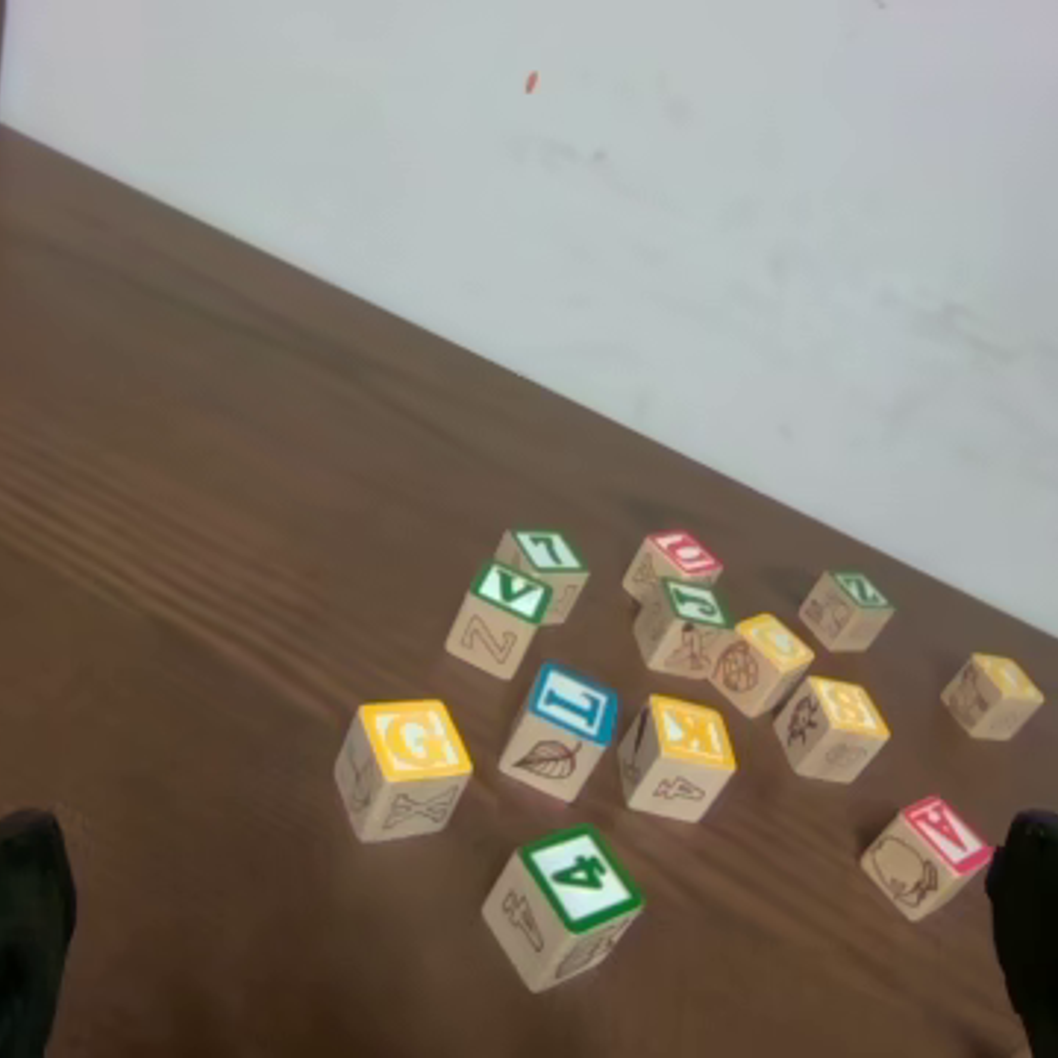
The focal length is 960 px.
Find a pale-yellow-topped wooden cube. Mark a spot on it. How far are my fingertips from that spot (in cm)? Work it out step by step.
Where the fingertips would meet: pixel (514, 868), depth ~ 9.5 cm
Pale-yellow-topped wooden cube: pixel (762, 662), depth ~ 40.8 cm
Ahead = object depth - fingertip depth = 40.8 - 9.5 = 31.3 cm
Right of the fingertips ~ 10.3 cm
Down from the fingertips ~ 2.3 cm
Straight-line distance = sqrt(ahead**2 + right**2 + down**2) = sqrt(31.3**2 + 10.3**2 + 2.3**2) = 33.0 cm
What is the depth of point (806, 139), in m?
0.532
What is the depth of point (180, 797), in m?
0.281
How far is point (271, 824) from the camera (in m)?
0.286
